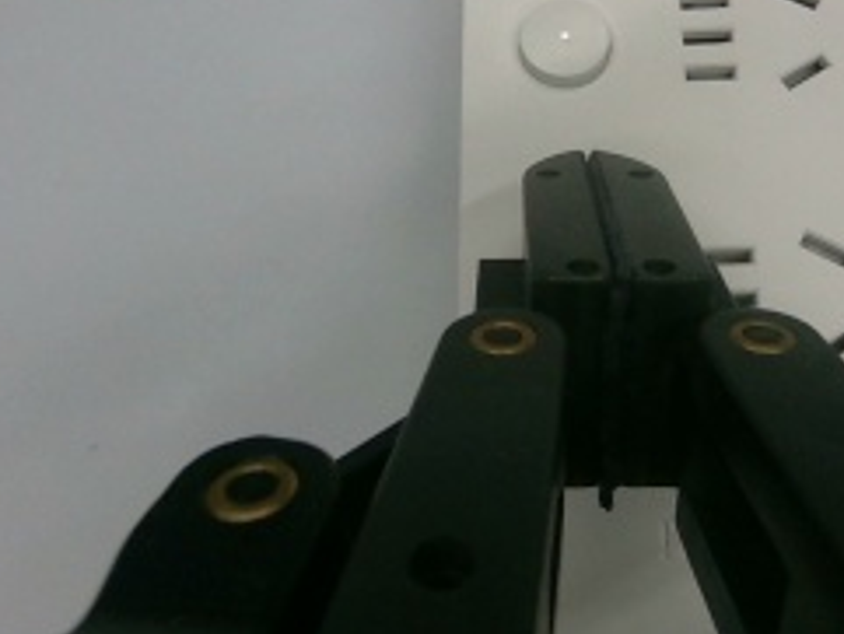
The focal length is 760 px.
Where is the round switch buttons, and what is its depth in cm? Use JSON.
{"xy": [569, 36], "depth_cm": 12.1}
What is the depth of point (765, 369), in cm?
7.2
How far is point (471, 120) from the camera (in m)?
0.118
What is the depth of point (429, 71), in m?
0.159
